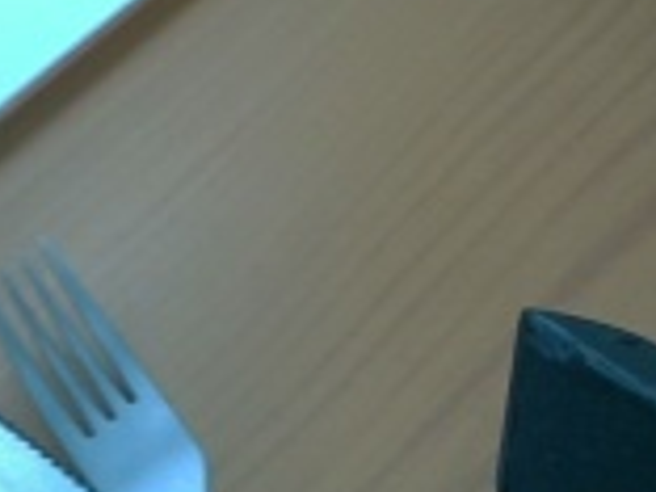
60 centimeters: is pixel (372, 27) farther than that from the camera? no
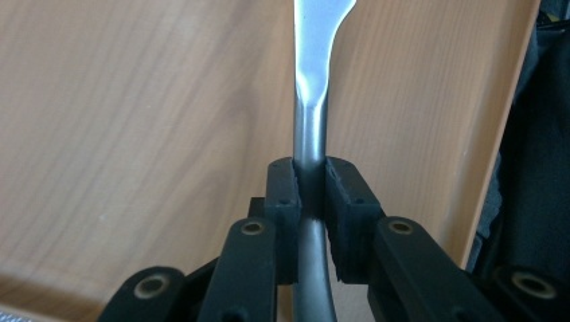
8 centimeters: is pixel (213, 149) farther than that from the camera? yes
